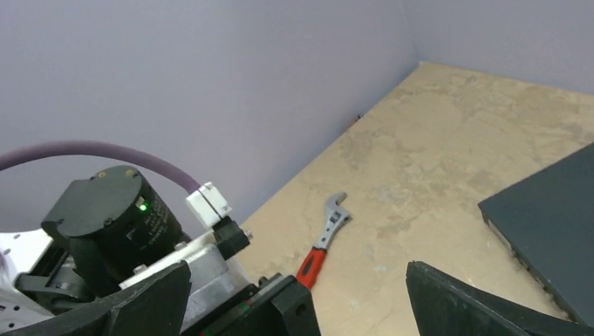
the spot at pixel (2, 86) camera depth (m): 0.58
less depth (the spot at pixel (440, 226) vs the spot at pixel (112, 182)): spot at pixel (112, 182)
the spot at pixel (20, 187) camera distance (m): 0.64
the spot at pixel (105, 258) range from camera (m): 0.22
